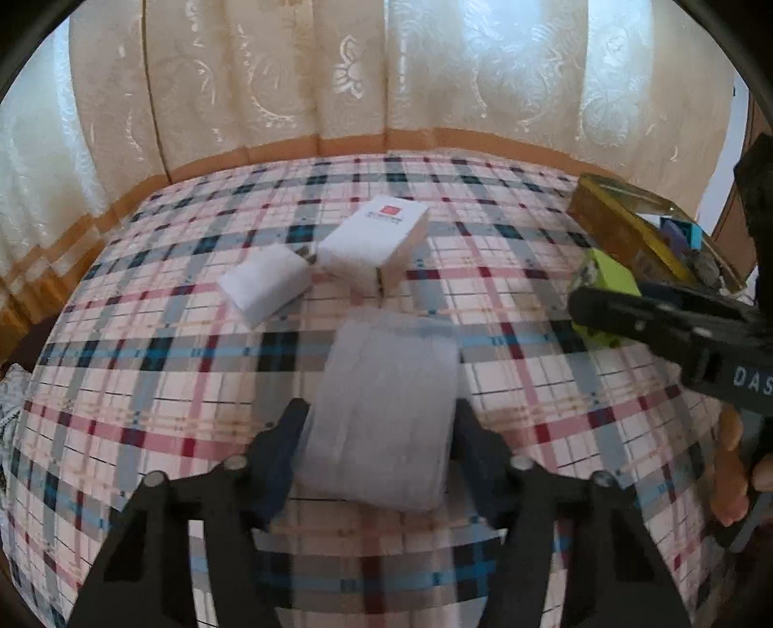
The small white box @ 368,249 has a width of 4.7 centimetres.
